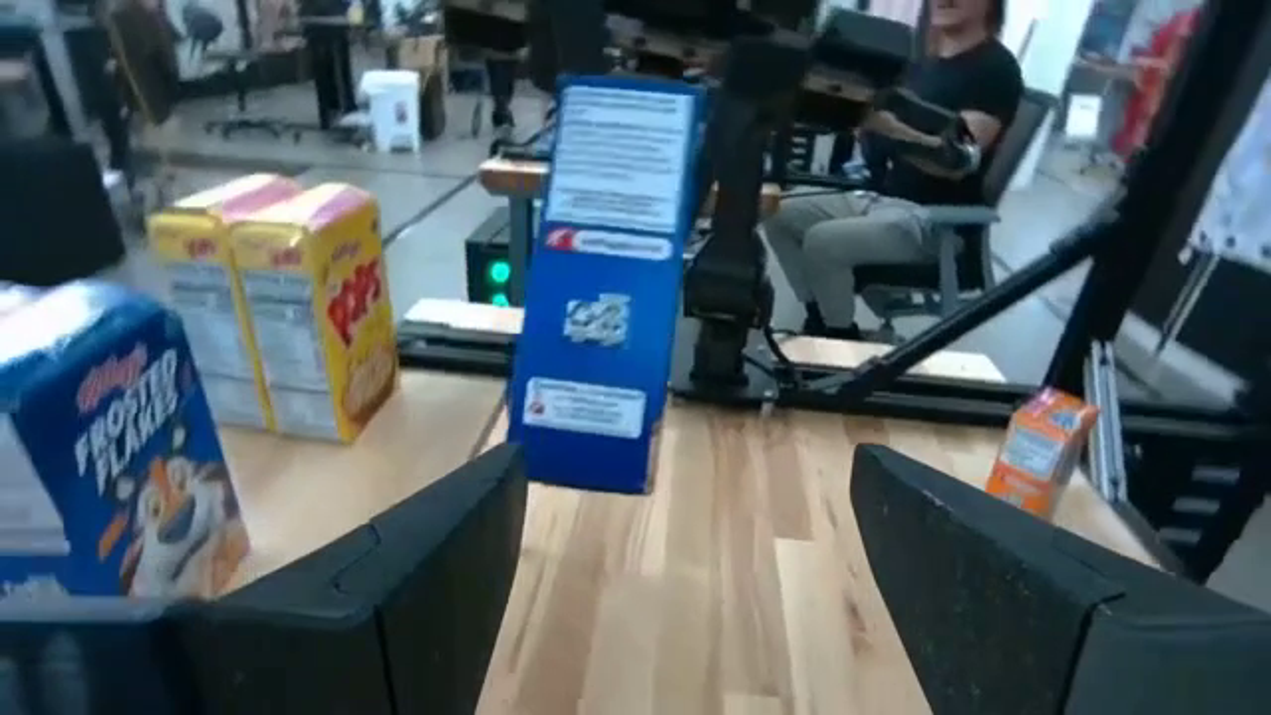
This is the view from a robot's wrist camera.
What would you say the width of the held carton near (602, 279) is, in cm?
roughly 4.4 cm

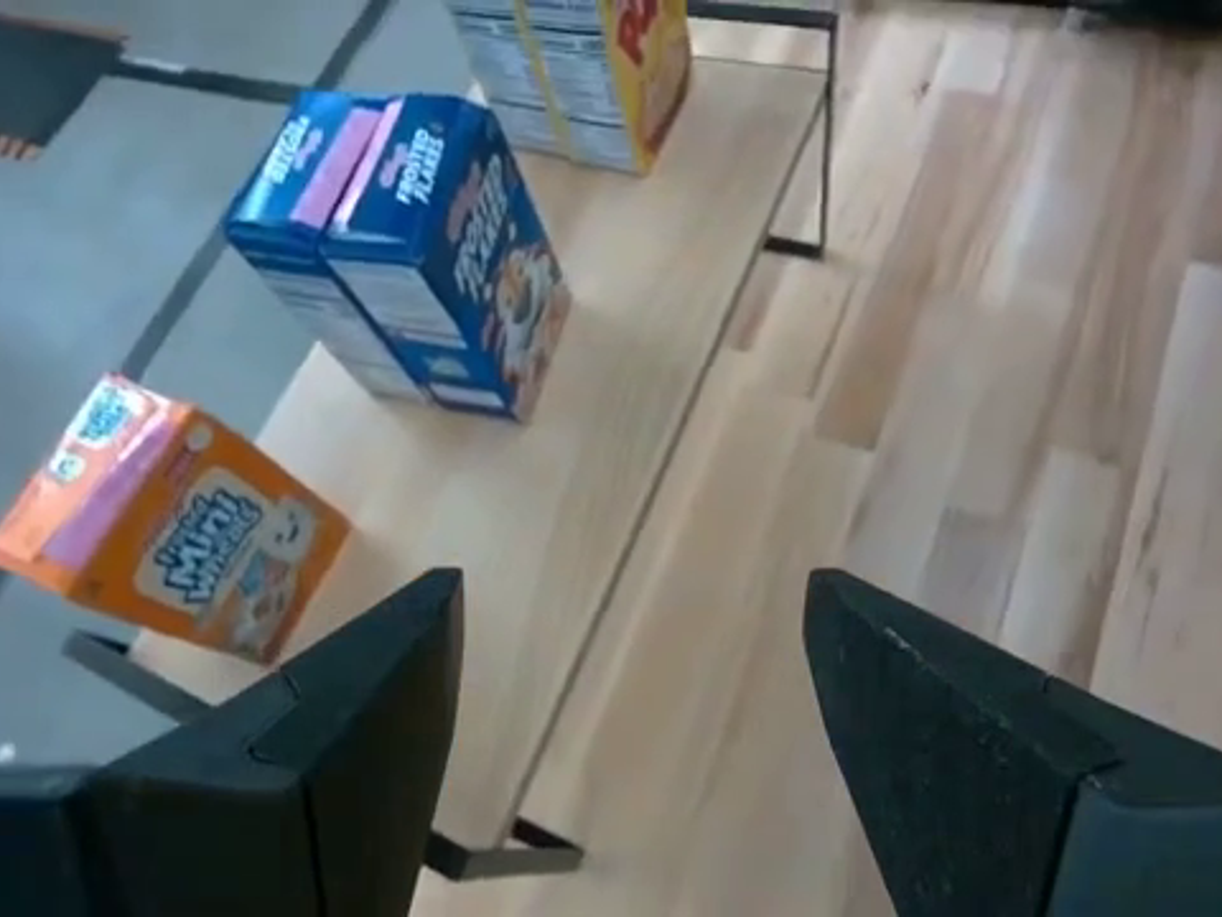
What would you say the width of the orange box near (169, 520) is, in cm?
roughly 7.1 cm

